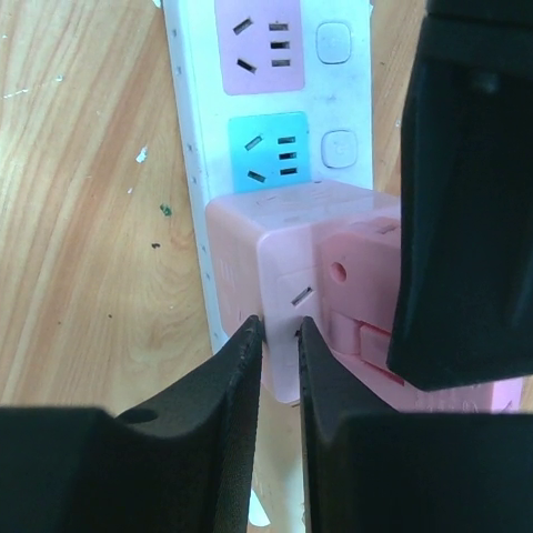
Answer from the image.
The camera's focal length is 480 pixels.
Looking down the gripper's axis, how far ahead of the tips is the pink plug at pixel [304, 239] in centimetres?
Answer:
~2 centimetres.
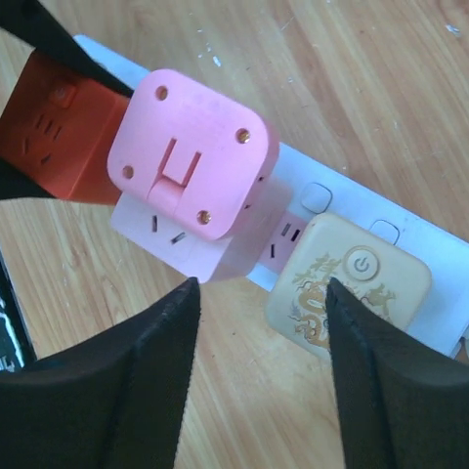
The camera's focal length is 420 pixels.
Looking down the gripper's axis, how far ahead of the tips is the white power strip in centimetres?
Answer:
~5 centimetres.
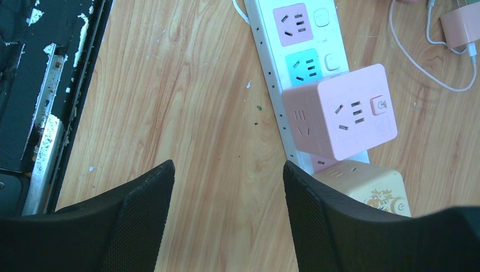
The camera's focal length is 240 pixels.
Looking down the gripper's axis, how far ahead of the tips is the socket at pixel [292, 22] in centimetres?
Answer:
~14 centimetres.
